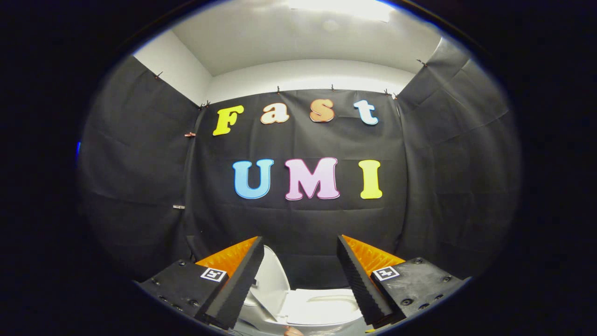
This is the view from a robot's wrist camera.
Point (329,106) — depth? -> Approximately 47 in.
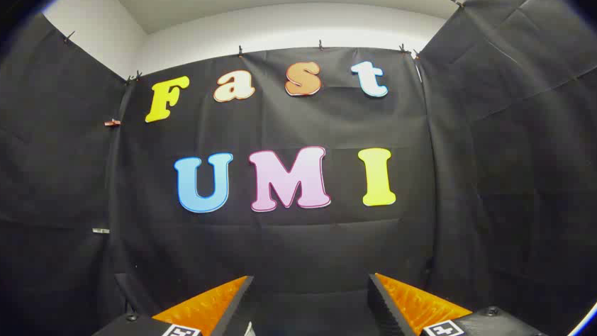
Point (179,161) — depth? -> Approximately 43 in.
